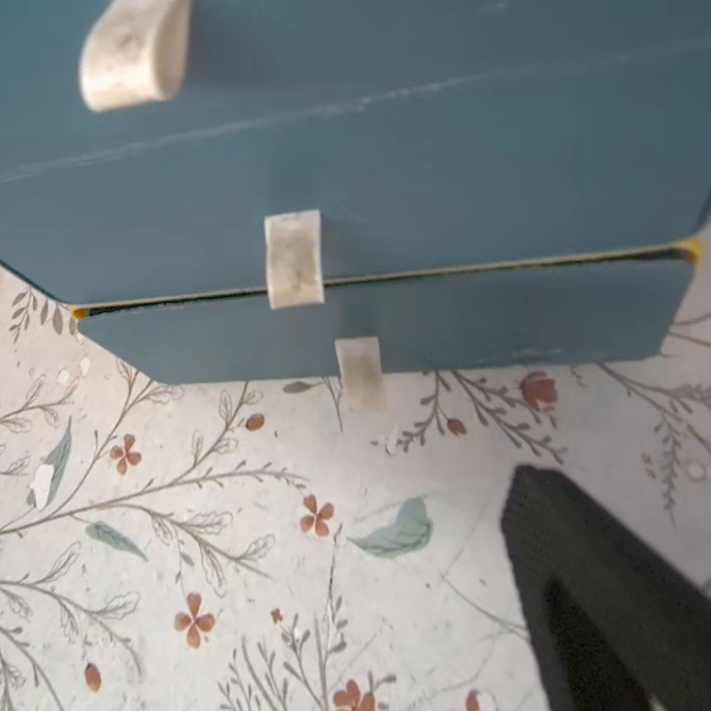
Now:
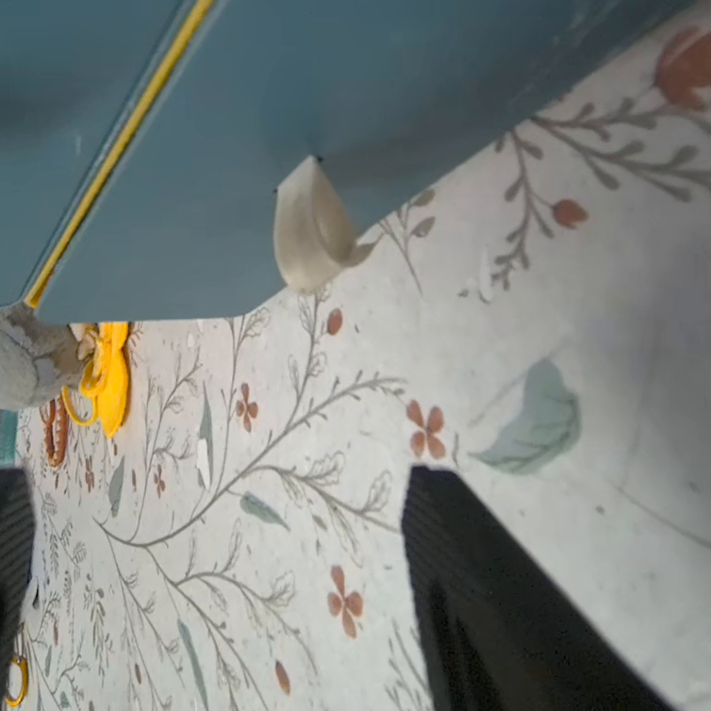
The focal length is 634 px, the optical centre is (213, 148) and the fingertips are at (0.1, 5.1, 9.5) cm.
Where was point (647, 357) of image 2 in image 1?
[478, 513]
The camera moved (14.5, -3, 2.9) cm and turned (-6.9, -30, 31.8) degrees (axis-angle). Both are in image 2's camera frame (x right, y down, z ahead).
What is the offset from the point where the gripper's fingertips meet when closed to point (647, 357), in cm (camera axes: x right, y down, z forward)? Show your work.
Same point in image 1: (478, 513)
Lens distortion: small
Corrected for the turn = (478, 513) rotated by (6.9, 30, -31.8) degrees = (1261, 191)
Parallax in x = 1261 − 647 = 614 px
Pixels from centre = 1261 − 213 = 1048 px
Depth = (focal length × move right − pixels from centre × move ahead) ÷ parallax = (634 × 14.5 − 1048 × 2.9) ÷ 614 = (9193 − 3039.2) ÷ 614 = 6153.8 ÷ 614 = 10.0 cm
Right of the camera ≈ 6.9 cm
Down from the camera ≈ 3.1 cm
From the fingertips = (right, down, depth) − fingertips = (6.9, 3.1, 10.0) − (0.1, 5.1, 9.5) = (6.8, -2.0, 0.5) cm
Between the fingers? no
